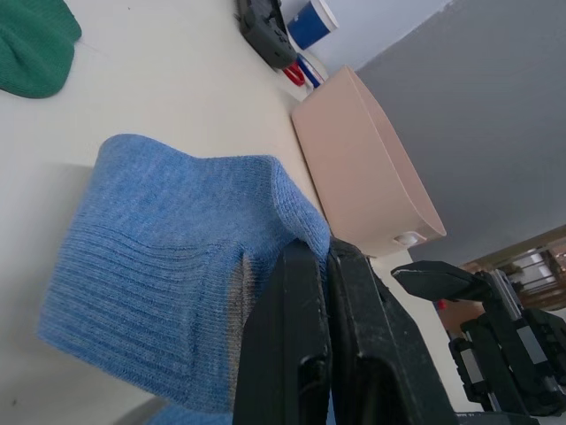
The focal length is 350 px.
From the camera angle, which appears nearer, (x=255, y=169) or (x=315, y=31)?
(x=255, y=169)

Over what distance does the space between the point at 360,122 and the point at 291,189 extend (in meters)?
0.330

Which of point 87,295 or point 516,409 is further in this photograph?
point 516,409

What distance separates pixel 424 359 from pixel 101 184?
4.88 inches

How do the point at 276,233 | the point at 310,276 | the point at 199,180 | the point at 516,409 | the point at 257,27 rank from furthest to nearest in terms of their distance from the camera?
the point at 257,27, the point at 516,409, the point at 199,180, the point at 276,233, the point at 310,276

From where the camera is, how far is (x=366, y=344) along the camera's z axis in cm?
5.8

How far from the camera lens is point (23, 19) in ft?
0.661

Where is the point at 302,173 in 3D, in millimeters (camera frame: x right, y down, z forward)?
(24, -48, 439)

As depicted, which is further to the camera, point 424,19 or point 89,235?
point 424,19

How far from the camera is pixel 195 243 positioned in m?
0.112

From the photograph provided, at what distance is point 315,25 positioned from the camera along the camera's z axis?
67.0 centimetres

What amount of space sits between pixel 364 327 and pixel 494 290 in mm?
181

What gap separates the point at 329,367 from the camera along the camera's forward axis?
0.189ft

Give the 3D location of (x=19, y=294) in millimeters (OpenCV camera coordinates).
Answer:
(-106, 33, 138)

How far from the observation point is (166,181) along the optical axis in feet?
0.457

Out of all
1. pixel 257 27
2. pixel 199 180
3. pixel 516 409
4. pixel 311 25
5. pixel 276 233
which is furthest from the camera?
pixel 311 25

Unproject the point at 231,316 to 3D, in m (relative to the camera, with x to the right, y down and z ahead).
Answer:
(-0.014, 0.028, 0.092)

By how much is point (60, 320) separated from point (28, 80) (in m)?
0.149

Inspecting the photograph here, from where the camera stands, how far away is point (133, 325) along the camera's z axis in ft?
0.335

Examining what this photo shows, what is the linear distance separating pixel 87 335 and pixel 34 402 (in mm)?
51

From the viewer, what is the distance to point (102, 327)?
0.339ft

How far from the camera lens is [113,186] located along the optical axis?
0.431 feet

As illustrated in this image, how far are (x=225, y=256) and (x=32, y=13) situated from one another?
217 mm
